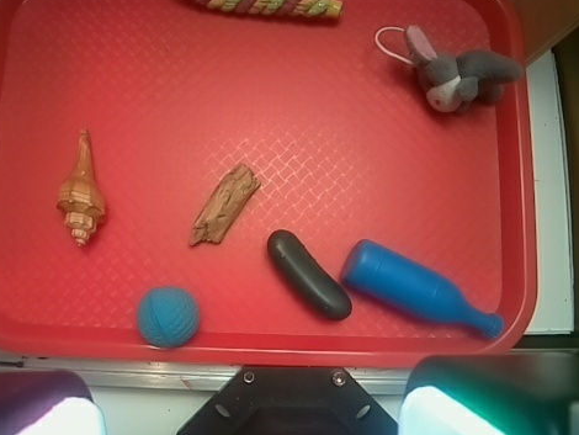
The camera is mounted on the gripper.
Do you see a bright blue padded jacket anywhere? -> no
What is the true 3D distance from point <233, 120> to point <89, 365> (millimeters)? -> 217mm
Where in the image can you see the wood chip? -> <224, 205>
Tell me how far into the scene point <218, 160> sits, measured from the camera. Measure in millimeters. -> 311mm
